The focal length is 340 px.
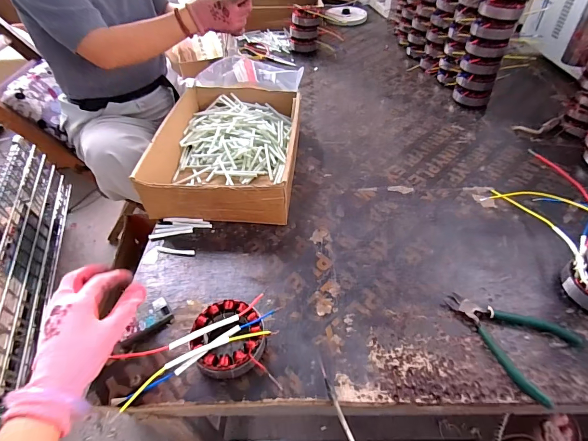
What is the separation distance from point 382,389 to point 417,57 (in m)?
0.934

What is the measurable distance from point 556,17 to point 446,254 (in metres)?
0.808

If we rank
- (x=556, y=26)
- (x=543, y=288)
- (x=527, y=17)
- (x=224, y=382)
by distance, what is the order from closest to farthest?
(x=224, y=382)
(x=543, y=288)
(x=556, y=26)
(x=527, y=17)

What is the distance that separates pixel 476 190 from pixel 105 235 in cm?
123.7

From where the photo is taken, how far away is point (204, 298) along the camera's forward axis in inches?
19.31

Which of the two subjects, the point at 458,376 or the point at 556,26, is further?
the point at 556,26

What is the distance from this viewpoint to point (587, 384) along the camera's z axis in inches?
15.66

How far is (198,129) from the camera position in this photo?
2.304 ft

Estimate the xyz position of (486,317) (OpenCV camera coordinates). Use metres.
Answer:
(0.255, 0.128, 0.457)

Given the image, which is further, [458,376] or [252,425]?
[252,425]

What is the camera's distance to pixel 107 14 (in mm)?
803

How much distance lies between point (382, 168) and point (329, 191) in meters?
0.132

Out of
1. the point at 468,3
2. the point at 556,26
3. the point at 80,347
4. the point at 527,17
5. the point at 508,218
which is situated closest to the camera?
the point at 80,347

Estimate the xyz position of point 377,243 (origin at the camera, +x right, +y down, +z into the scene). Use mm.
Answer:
(134, 36, 552)

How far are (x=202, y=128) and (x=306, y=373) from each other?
1.676 feet

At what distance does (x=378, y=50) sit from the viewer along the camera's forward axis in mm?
1076

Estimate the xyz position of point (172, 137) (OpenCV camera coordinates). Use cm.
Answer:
(-23.0, -15.8, 65.3)

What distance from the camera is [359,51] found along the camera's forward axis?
108.2 centimetres

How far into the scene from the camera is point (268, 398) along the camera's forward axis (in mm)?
403

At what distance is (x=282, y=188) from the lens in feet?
1.710

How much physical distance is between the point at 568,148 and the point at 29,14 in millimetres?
1182

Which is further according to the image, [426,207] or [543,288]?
[426,207]

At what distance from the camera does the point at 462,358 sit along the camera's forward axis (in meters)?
0.425
